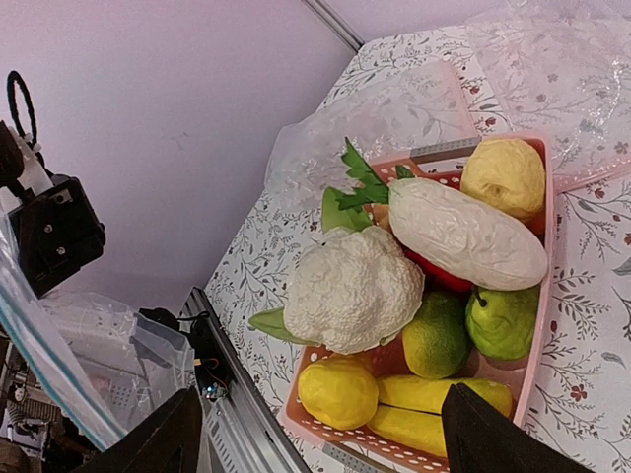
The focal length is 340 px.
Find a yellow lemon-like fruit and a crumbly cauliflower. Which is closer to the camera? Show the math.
Yellow lemon-like fruit: pixel (505, 172), depth: about 20.3 cm
Crumbly cauliflower: pixel (356, 290), depth: about 23.7 cm
Depths: 20.3 < 23.7
Closer to the camera: yellow lemon-like fruit
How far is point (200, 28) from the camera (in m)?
0.588
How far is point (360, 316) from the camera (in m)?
0.231
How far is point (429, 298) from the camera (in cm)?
26.0
